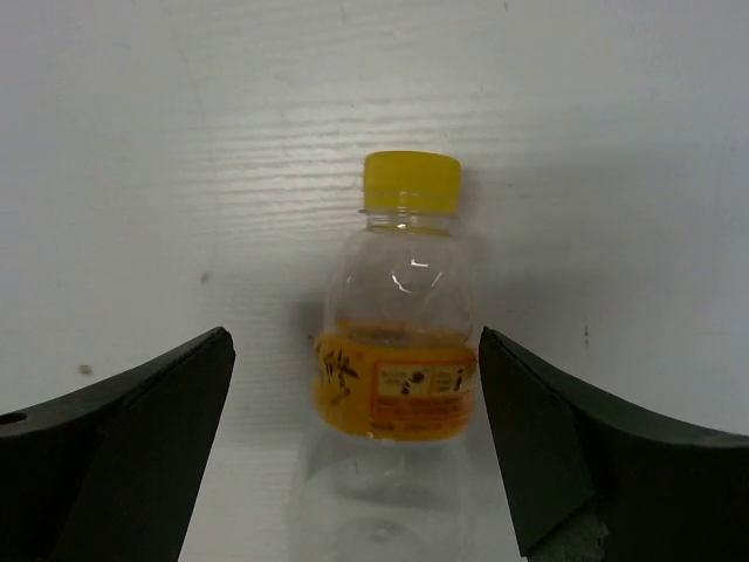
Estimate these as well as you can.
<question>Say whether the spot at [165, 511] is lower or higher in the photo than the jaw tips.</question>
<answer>The spot at [165, 511] is lower in the photo.</answer>
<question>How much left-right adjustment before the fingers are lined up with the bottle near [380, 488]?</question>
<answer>Just about 0.4 inches to the right.</answer>
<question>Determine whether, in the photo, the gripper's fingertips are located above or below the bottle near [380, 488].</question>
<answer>The gripper's fingertips appear above the bottle near [380, 488] in the photo.</answer>
